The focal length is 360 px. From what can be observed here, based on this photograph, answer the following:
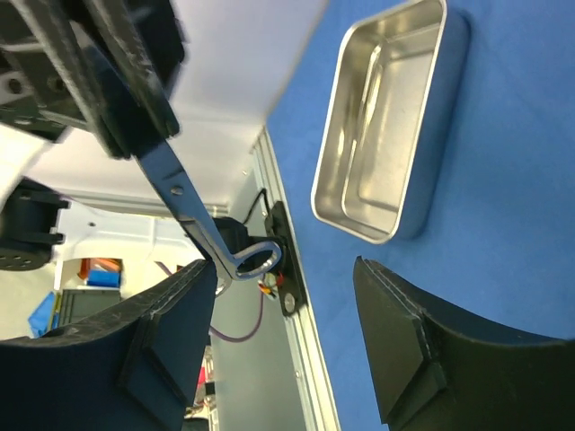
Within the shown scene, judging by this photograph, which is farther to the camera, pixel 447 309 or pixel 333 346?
pixel 333 346

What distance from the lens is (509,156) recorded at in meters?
0.276

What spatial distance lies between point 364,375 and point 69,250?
378mm

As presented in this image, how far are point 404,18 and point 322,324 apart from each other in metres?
0.378

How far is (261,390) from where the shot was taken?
63.1cm

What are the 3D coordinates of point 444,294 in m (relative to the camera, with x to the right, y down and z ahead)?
(0.143, 0.073, 0.318)

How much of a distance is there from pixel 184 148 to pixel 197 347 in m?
0.725

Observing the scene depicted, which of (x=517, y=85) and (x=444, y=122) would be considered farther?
(x=444, y=122)

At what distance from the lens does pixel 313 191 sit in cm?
44.9

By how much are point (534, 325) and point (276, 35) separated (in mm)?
566

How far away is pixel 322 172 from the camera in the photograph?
0.446 meters

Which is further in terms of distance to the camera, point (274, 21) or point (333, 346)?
point (274, 21)

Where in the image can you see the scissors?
(184, 202)

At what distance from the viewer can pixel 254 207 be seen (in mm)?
736

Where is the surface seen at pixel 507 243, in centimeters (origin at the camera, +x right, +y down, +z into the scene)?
(17.2, 2.3, 27.2)

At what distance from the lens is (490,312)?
0.279m

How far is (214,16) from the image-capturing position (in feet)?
1.860

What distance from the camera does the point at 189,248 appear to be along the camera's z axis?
491mm
